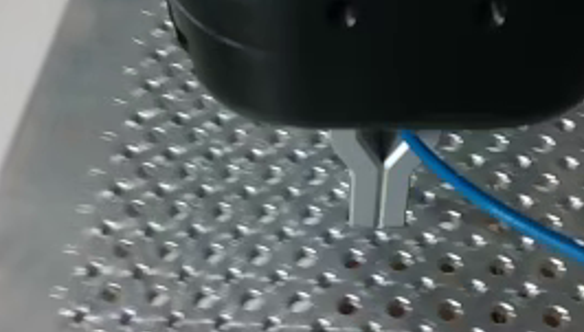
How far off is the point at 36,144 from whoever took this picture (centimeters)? It's 33.2cm away.
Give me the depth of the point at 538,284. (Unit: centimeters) Around 25.9cm.
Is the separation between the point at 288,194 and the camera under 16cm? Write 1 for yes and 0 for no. 0
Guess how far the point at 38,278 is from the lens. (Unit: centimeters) Estimated at 29.3cm.
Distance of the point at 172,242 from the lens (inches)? The depth is 11.5in.
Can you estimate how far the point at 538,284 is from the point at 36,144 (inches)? It's about 9.4in.
